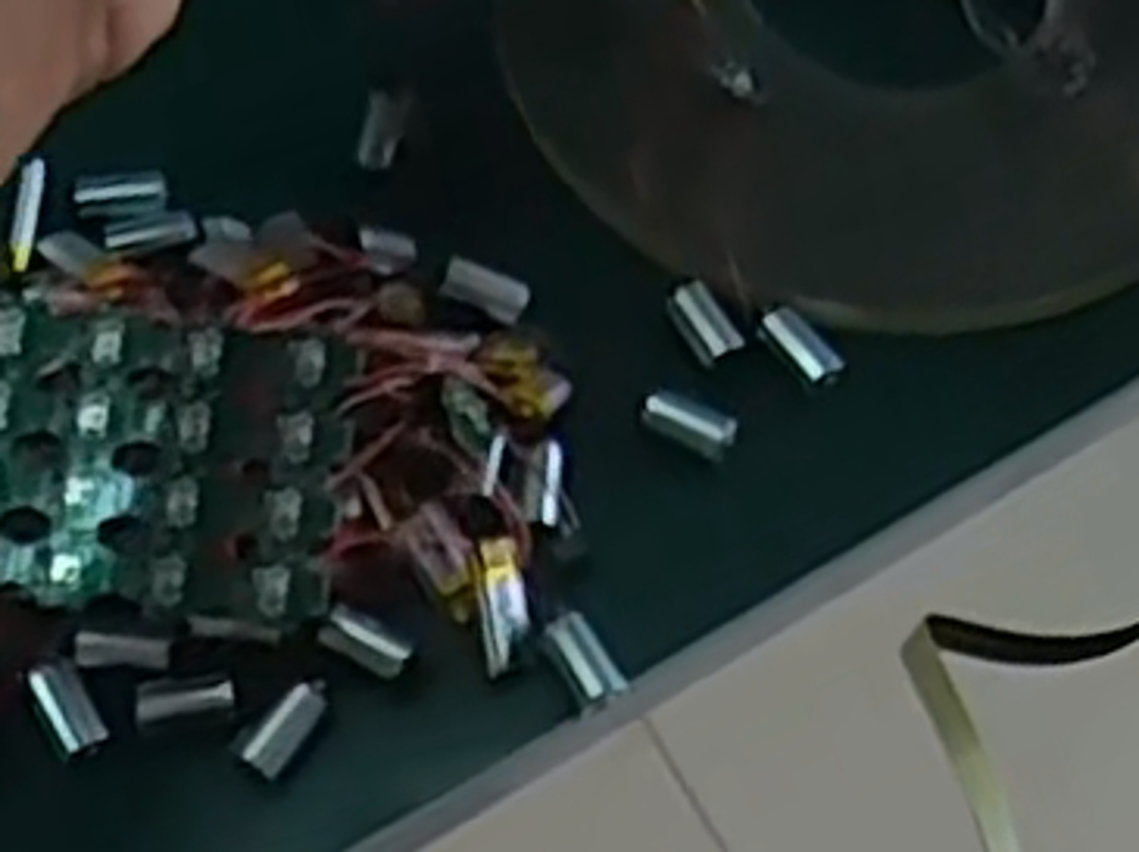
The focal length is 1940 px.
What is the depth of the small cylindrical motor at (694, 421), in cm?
41.2
